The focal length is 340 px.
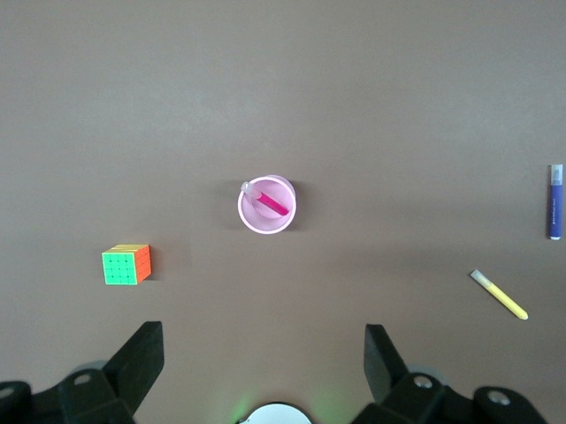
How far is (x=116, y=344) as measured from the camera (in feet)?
2.280

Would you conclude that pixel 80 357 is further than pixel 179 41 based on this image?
Yes

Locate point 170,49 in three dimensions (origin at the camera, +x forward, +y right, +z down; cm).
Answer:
(58.9, -19.9, -28.7)

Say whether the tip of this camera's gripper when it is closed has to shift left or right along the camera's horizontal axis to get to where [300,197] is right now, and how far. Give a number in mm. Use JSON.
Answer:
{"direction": "right", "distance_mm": 37}

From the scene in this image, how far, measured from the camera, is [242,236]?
0.638 m

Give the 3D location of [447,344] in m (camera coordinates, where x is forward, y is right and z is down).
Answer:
(0.648, 0.310, 0.245)

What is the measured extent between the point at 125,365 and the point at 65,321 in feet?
2.353

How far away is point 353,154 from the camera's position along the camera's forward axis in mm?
600

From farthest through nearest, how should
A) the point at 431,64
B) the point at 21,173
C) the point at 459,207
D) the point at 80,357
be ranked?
the point at 80,357, the point at 21,173, the point at 459,207, the point at 431,64

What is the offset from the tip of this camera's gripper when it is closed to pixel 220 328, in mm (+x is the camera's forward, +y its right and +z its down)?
(510, -117, 160)

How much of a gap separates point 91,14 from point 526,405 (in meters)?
0.752

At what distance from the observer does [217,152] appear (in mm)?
615

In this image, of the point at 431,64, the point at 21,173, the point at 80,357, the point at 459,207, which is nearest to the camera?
the point at 431,64

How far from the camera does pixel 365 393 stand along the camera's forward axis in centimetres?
67.8

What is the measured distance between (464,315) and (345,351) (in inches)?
9.19

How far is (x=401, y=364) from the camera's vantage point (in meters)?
0.118

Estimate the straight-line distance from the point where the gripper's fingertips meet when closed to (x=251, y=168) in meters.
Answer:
0.478

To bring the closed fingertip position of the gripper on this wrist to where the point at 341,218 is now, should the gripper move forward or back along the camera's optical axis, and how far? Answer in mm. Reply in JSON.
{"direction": "forward", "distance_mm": 456}

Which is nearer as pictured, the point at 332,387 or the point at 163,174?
the point at 163,174

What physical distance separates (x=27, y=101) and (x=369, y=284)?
0.712m

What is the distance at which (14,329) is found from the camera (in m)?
0.702

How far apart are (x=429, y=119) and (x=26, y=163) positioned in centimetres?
74.0

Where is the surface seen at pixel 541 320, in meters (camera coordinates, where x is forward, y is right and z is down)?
(0.628, 0.474, 0.194)

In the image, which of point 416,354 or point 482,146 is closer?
point 482,146

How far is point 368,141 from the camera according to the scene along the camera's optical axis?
59.4 centimetres

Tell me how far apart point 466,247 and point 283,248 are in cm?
33.1

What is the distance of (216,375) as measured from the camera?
2.273 ft
